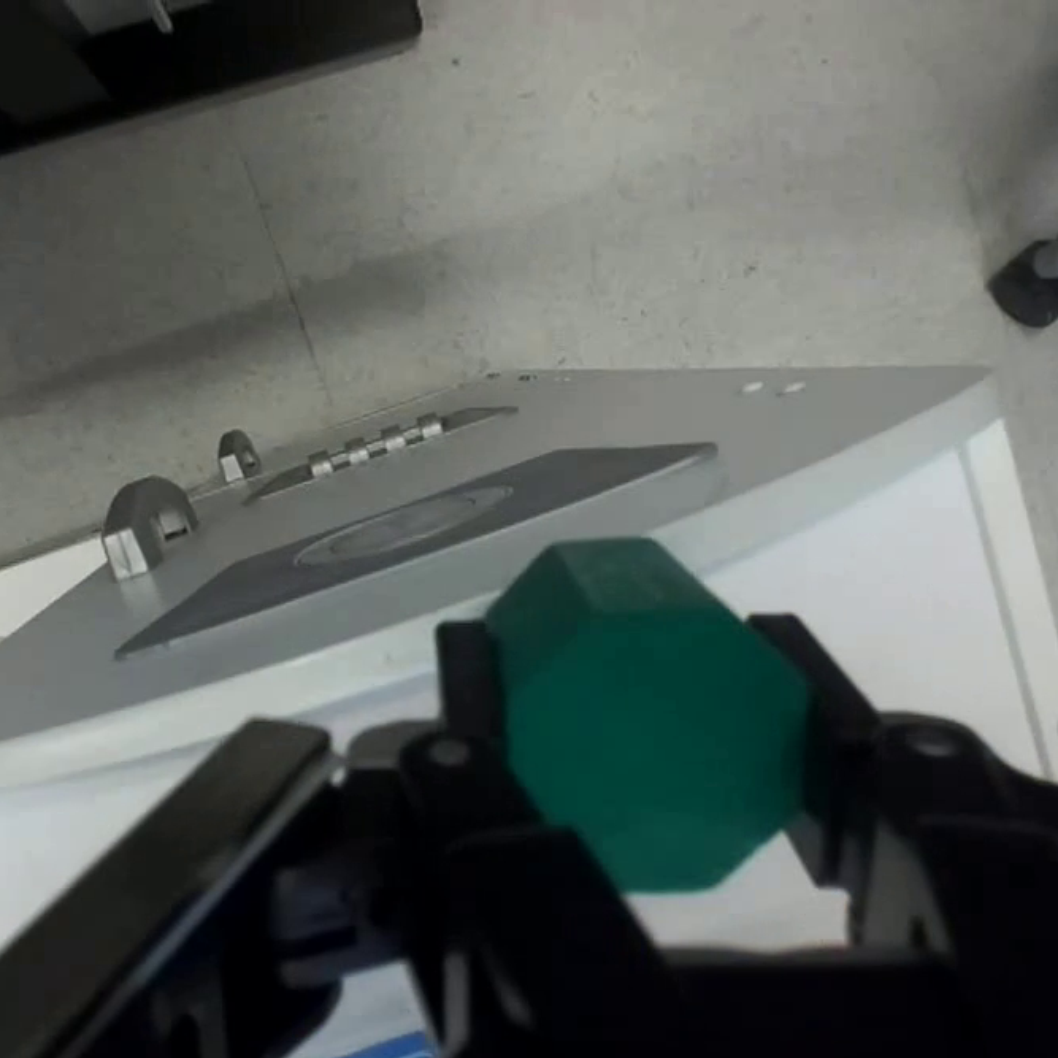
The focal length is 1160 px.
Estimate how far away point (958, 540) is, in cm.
24.8
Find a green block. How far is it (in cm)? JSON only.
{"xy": [654, 695], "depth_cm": 14.6}
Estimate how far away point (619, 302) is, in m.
1.078
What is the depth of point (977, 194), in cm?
108.3
